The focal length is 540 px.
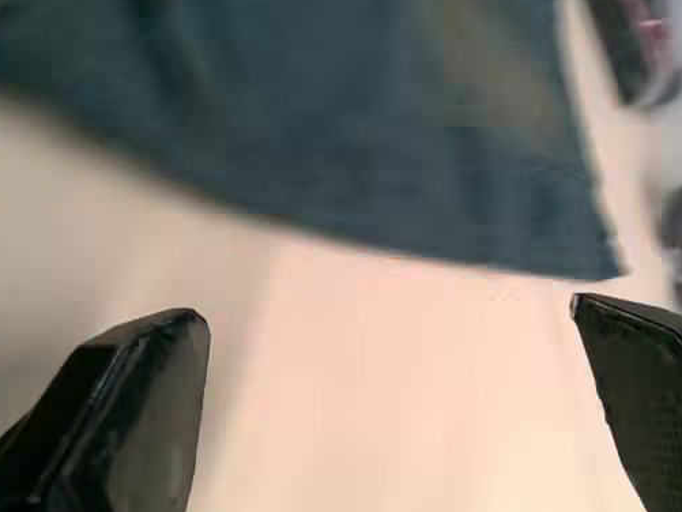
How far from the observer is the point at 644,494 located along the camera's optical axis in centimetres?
7.7

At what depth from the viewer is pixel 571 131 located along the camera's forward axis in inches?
12.76

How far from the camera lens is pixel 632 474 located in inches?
3.17

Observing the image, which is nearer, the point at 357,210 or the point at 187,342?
the point at 187,342

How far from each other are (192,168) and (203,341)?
0.05 meters

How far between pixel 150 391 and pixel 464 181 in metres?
0.18

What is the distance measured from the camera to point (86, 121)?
11.8 centimetres

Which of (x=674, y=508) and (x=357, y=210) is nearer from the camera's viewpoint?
(x=674, y=508)

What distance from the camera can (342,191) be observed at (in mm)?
169

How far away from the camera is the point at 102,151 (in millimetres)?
120

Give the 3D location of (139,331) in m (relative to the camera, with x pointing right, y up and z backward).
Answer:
(-0.028, -0.011, -0.074)

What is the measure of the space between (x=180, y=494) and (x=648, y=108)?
0.51m

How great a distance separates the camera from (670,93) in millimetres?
506

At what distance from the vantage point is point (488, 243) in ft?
0.73

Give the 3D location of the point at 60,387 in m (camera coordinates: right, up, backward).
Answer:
(-0.033, -0.015, -0.063)

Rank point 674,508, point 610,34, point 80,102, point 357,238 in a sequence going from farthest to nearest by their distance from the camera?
point 610,34
point 357,238
point 80,102
point 674,508

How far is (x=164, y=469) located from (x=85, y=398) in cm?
1.9

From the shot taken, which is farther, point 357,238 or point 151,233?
point 357,238

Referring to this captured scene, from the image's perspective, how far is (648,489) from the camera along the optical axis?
75mm

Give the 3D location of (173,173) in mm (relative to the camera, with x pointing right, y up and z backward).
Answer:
(-40, 20, -130)

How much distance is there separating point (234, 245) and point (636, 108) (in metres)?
0.43

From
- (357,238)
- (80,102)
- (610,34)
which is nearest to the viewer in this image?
(80,102)

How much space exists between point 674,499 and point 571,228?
0.772 feet
